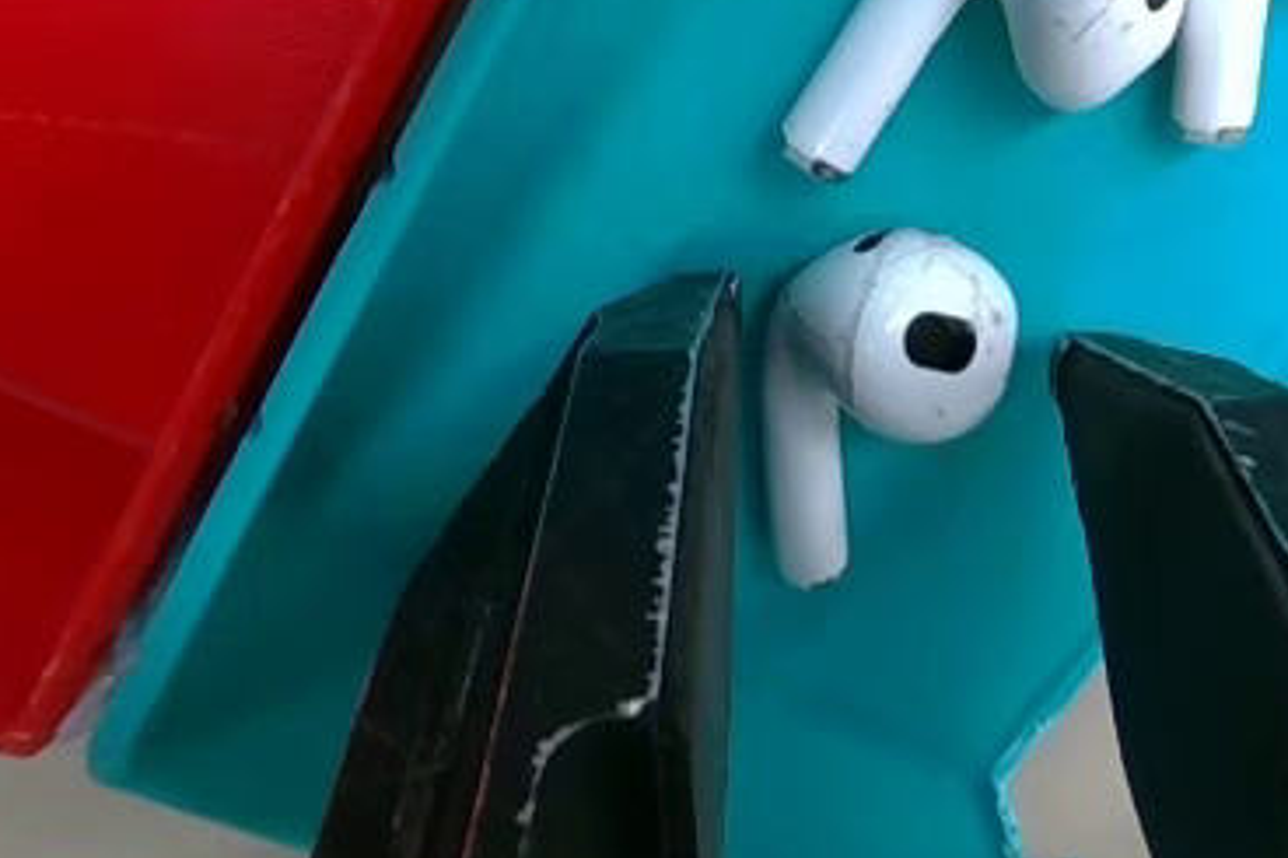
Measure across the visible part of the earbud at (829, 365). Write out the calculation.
Real size ≈ 1.3 cm
Edges: (775, 315), (913, 444)
Apparent size = √((913 − 775)² + (444 − 315)²) = 189 px
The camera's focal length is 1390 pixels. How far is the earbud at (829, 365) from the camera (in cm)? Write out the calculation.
Depth = focal length × real size / apparent size = 1390 × 1.3 / 189 = 9.6 cm
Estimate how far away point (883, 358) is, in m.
0.091
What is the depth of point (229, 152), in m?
0.093
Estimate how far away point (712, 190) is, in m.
0.098
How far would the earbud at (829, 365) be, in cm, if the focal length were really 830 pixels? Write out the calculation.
Depth = focal length × real size / apparent size = 830 × 1.3 / 189 = 5.7 cm
